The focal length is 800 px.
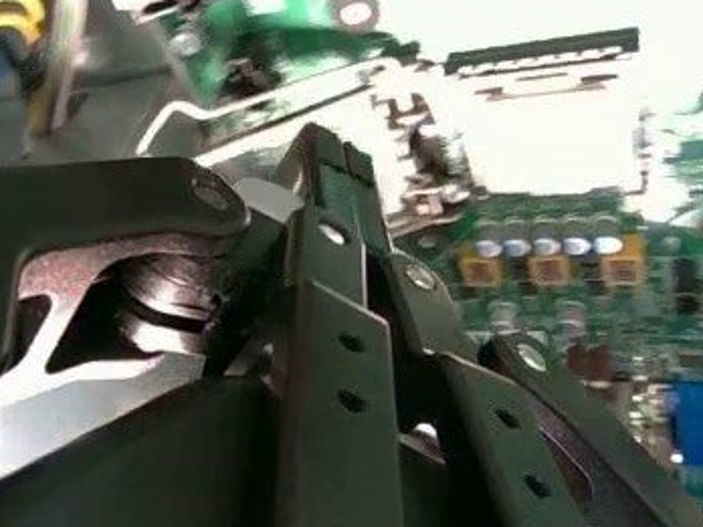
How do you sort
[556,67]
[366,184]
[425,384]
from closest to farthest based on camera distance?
1. [425,384]
2. [366,184]
3. [556,67]

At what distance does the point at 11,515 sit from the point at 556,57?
153 mm

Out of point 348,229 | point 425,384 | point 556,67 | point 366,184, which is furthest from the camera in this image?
point 556,67

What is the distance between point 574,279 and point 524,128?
60 millimetres

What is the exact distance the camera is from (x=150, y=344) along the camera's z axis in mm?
112

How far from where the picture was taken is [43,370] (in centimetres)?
9.7

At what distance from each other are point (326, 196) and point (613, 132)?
0.078 m

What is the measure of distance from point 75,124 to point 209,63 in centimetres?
4.3

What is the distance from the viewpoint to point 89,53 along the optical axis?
0.715 feet

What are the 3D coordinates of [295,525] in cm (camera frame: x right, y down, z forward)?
(-0.5, 2.2, 6.6)

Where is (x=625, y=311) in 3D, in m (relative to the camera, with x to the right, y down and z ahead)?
(0.079, 0.014, 0.241)

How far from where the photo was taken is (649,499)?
10.7 centimetres

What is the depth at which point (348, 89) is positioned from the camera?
19.8cm

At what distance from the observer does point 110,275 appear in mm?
111

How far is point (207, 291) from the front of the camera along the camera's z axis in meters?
0.115

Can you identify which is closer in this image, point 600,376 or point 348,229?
point 348,229

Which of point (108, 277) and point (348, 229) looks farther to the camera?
point (348, 229)

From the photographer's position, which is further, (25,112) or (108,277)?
(25,112)

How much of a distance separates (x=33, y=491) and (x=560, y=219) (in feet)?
0.580

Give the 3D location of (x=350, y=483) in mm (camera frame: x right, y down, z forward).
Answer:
(0, 21, 75)

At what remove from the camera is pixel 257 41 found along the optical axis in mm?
194

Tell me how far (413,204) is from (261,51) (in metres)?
0.057

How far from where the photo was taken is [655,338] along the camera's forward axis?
0.247 metres
